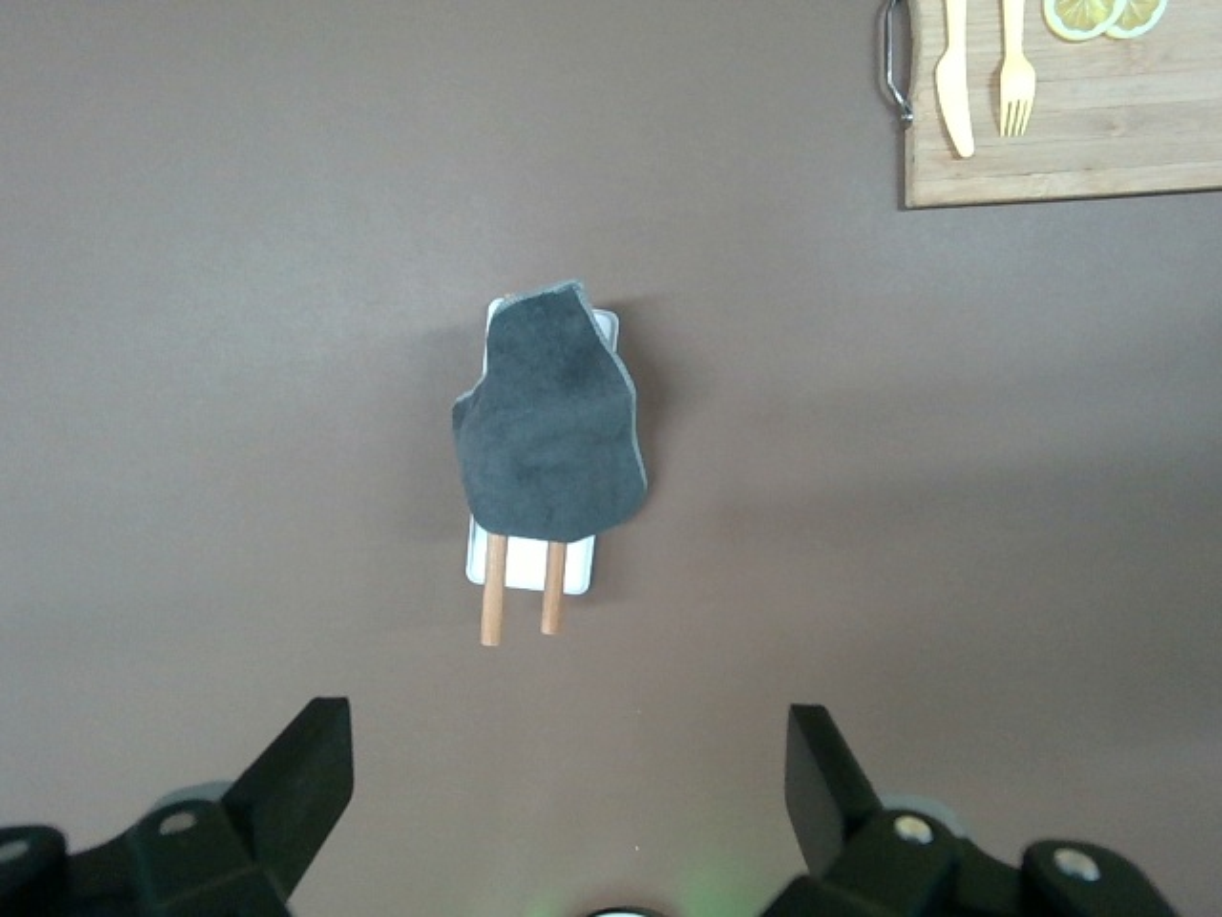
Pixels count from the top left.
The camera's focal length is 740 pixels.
Q1. Camera-to-dark grey fuzzy cloth at pixel 545,428 range? (in cm) Answer in a sentence.
A1. That's 48.1 cm.

Q2. What's the minimum gripper opening that fits around the dark grey fuzzy cloth at pixel 545,428? (in cm) Tell me briefly.
A2. roughly 12.4 cm

